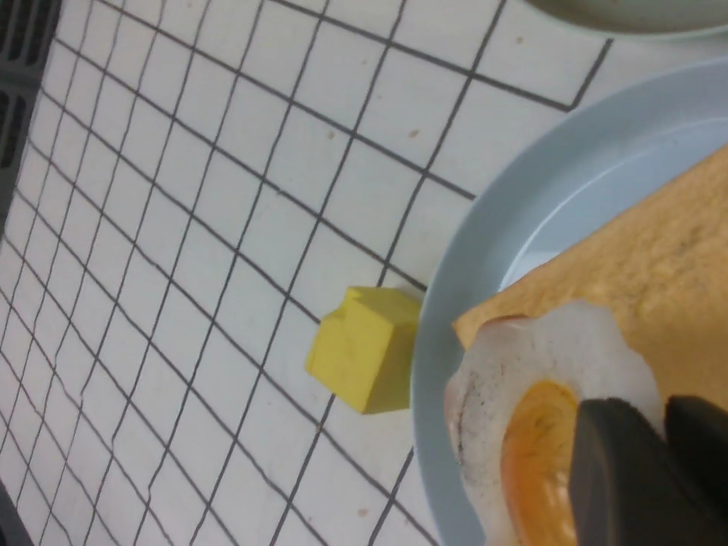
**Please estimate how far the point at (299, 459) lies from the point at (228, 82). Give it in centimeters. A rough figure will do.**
20 cm.

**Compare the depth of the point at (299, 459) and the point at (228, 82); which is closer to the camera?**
The point at (299, 459).

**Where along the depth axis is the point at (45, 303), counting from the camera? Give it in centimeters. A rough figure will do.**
52 cm.

